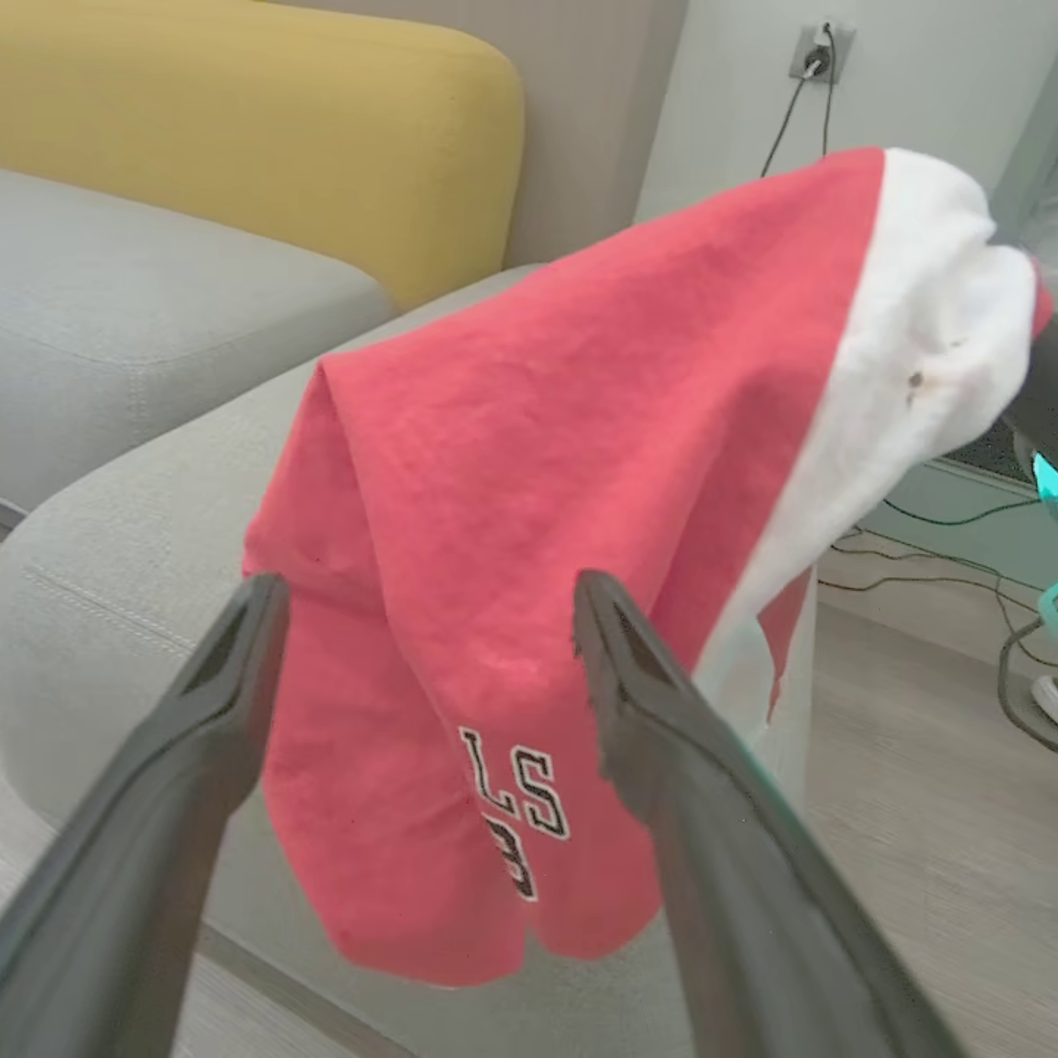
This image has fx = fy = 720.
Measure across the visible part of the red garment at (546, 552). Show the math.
Actual size ≈ 22.5 cm
Edges: (310, 895), (813, 166)
Apparent size = √((813 - 310)² + (895 - 166)²) = 886 px
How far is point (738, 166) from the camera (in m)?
1.338
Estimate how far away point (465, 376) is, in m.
0.145
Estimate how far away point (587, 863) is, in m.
0.155
